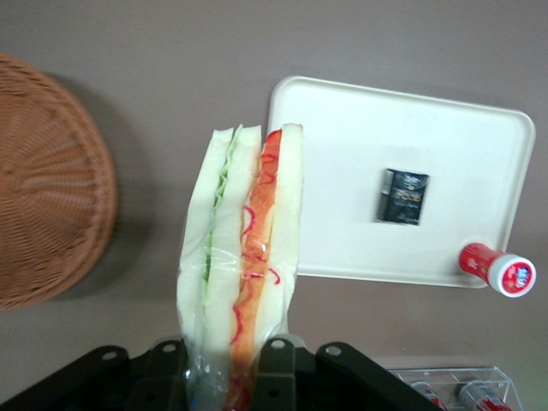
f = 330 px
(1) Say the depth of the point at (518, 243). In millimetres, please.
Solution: approx. 512 millimetres
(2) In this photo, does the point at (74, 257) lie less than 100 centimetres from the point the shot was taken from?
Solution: yes
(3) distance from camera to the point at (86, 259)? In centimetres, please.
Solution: approx. 39.2 centimetres
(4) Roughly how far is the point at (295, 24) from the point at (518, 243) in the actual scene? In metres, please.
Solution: approx. 0.464 metres
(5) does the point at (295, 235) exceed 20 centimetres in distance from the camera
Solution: no
